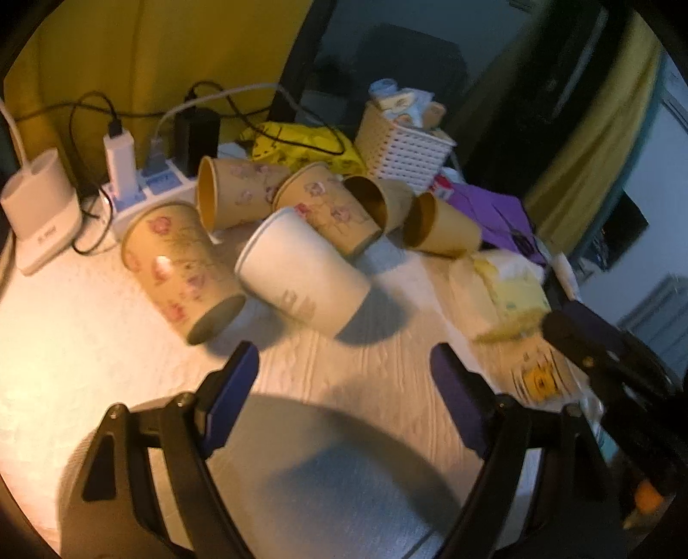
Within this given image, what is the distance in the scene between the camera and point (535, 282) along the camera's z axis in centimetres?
25.2

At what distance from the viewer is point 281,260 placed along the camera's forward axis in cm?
16.4

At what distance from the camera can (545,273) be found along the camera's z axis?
339 millimetres

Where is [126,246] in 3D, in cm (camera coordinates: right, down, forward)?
(-14.5, -2.2, 13.2)

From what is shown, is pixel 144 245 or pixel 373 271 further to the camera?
pixel 373 271

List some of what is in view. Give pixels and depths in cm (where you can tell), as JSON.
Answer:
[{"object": "white table", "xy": [129, 344], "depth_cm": 14.1}, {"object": "white cup", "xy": [301, 275], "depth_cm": 16.6}, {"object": "floral tan cup", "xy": [180, 266], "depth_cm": 13.5}, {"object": "white stand", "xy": [38, 219]}]

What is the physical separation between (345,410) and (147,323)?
161 millimetres

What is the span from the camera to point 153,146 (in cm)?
18.9

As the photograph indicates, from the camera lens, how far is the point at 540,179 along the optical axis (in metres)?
0.676

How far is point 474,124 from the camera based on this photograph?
0.798 meters

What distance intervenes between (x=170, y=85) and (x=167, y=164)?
0.297 ft

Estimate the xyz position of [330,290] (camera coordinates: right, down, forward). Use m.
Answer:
(-0.008, 0.007, 0.169)

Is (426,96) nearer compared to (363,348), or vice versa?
(363,348)

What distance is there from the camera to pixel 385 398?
18.5 centimetres

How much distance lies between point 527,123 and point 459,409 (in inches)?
37.75

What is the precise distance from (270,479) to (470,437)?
0.123 meters

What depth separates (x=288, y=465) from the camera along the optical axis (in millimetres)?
134

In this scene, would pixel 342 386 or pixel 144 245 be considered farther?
pixel 342 386
